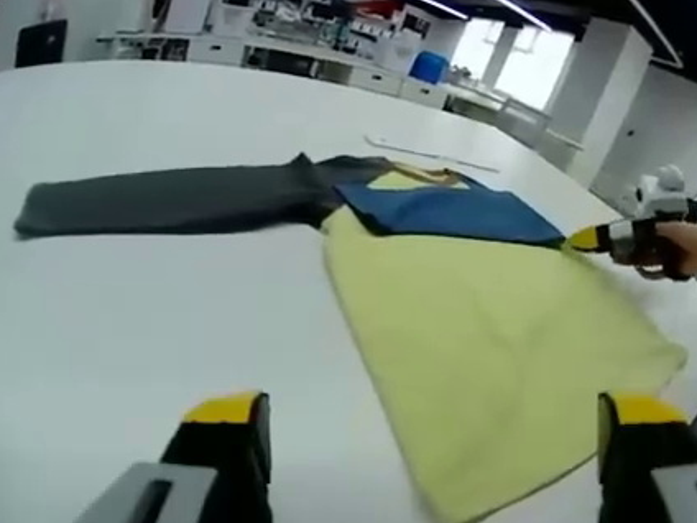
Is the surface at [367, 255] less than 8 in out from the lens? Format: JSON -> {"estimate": false}
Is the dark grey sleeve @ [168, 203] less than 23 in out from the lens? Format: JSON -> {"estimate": true}
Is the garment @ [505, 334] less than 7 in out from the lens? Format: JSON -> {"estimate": false}
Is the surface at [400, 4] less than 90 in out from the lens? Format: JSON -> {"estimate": false}
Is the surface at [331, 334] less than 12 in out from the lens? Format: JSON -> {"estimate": true}
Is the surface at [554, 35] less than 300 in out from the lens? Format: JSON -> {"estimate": true}
